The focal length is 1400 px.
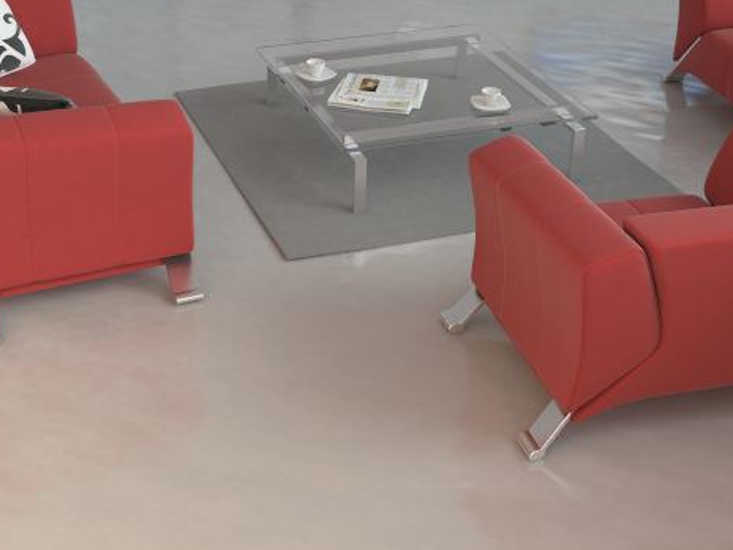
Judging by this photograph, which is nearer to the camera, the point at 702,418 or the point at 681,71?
the point at 702,418

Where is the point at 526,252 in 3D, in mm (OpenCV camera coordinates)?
(477, -70, 4202)

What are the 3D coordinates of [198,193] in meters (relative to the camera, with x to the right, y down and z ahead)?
(-0.68, -0.33, 5.61)

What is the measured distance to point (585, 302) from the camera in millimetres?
3839

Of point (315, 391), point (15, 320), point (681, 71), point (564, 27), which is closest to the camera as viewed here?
point (315, 391)

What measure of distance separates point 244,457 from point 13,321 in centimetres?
110

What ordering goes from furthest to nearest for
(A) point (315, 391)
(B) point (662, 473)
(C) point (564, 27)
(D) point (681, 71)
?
(C) point (564, 27), (D) point (681, 71), (A) point (315, 391), (B) point (662, 473)

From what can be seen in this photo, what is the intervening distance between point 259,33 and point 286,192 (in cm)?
189

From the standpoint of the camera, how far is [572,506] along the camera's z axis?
399cm

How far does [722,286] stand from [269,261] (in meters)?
1.80

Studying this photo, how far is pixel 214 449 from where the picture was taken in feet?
13.6

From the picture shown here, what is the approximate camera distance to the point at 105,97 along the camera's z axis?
5.44 meters

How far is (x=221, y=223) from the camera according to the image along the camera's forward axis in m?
5.39

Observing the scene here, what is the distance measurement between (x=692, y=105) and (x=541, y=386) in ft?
8.31

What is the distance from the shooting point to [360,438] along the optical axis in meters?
4.23

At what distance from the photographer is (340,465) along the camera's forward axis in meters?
4.11

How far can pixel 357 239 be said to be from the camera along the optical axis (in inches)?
208

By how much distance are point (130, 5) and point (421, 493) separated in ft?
14.4

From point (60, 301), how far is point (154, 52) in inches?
95.7

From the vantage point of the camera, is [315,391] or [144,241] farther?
[144,241]

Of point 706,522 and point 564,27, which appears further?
point 564,27

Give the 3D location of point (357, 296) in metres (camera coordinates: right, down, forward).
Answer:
(-0.03, 0.07, 4.94)

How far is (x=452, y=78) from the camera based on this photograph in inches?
235
